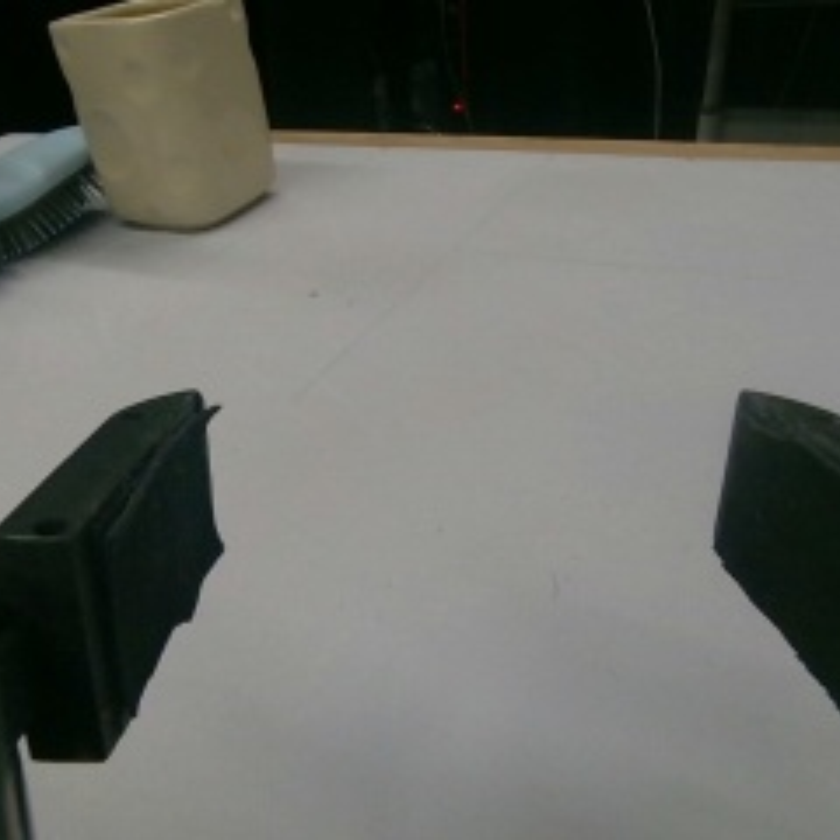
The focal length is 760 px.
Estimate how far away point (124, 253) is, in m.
0.405
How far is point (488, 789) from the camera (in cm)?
14.6
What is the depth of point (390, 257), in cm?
36.0
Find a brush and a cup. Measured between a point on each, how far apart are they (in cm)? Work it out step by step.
Brush: pixel (33, 190), depth: about 40.6 cm
Cup: pixel (155, 61), depth: about 36.2 cm
Offset in the image plane: about 9.4 cm
Depth offset = 40.6 - 36.2 = 4.4 cm
Straight-line distance = sqrt(offset in the image plane^2 + depth offset^2) = sqrt(9.4^2 + 4.4^2) = 10.4 cm
